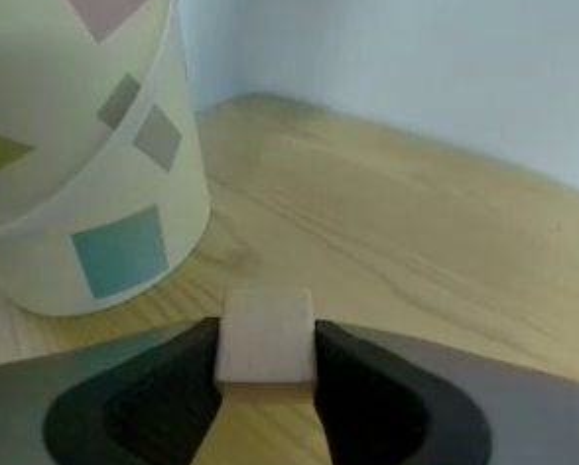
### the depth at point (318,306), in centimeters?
16.7

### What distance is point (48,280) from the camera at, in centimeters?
13.1

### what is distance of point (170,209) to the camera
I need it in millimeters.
160

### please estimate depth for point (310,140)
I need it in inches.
12.2

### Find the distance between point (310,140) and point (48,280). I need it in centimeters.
26.5

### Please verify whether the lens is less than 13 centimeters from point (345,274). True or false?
false

